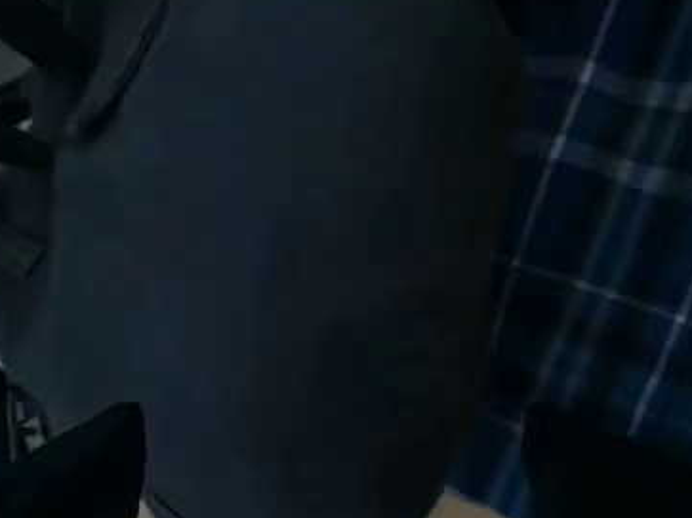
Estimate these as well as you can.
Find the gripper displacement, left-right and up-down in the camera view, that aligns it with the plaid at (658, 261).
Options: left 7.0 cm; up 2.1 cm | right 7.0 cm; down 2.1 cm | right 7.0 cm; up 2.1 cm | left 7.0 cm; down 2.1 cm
right 7.0 cm; up 2.1 cm

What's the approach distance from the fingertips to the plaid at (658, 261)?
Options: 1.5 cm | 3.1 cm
3.1 cm

